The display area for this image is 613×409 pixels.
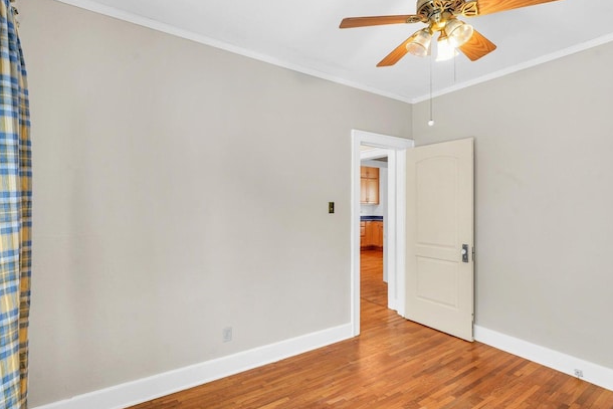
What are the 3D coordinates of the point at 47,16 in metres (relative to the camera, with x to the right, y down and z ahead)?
(-1.65, -1.20, 2.01)

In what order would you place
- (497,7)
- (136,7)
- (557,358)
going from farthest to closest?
(557,358) → (136,7) → (497,7)

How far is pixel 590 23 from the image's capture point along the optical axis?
7.45ft

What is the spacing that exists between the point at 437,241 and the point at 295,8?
107 inches

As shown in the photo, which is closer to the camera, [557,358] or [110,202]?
[110,202]

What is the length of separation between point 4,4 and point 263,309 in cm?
246

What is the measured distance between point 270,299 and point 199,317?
628 millimetres

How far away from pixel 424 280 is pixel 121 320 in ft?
10.0

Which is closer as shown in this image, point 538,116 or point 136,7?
point 136,7

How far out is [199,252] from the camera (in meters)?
2.49

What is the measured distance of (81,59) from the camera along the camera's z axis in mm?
2107

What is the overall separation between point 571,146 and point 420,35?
189 cm

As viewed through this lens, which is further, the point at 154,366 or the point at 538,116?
the point at 538,116

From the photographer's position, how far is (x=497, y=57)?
282 cm

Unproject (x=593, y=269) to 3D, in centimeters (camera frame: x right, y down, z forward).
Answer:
(232, 53, 249)

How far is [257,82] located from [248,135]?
0.49m

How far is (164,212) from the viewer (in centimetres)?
236

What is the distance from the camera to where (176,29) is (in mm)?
2406

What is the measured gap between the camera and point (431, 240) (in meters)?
3.57

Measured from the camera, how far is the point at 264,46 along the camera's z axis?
2.67 m

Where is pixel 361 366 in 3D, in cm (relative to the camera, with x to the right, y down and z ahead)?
(48, 143, 275)

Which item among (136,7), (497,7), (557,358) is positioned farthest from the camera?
(557,358)

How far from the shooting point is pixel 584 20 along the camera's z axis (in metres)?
2.24
